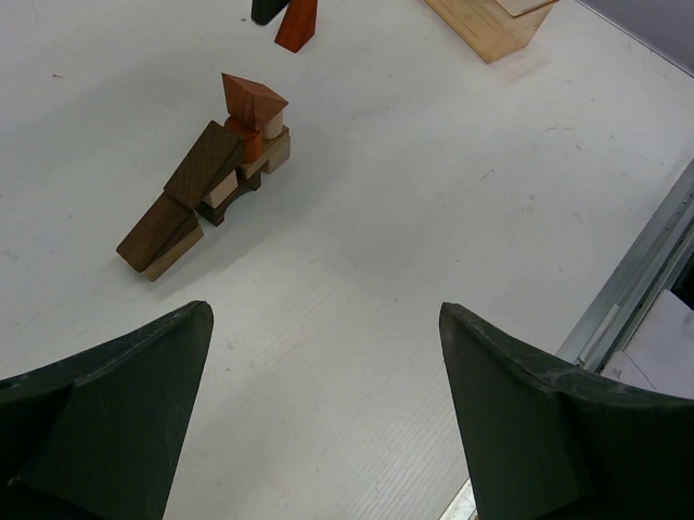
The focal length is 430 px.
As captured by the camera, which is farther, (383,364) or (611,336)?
(611,336)

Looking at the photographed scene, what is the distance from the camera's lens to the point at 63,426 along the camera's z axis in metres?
0.072

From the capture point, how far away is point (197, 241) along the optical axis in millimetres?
369

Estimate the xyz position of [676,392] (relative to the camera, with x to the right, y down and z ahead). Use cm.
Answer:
(29.7, 11.3, 37.0)

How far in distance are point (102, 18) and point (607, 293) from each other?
0.598 m

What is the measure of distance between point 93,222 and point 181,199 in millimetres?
107

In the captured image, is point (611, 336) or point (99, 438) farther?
point (611, 336)

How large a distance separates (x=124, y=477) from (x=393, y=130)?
0.417 m

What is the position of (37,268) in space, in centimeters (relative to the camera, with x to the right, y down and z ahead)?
(-24.7, 0.3, 34.4)

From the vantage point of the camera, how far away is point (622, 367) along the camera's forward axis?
37.2 centimetres

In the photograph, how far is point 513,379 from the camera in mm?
85

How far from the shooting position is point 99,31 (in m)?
0.452

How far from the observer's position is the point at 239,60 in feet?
1.513

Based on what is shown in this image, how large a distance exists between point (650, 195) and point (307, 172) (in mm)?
374

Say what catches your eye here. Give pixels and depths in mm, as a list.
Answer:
- pale wooden slab [493, 24]: 476 mm
- tower [211, 179]: 317 mm
- loose reddish block [295, 24]: 466 mm
- metal rail [640, 282]: 415 mm

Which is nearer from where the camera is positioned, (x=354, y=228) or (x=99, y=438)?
(x=99, y=438)

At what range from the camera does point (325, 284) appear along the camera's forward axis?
372 mm

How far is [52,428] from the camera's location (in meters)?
0.069
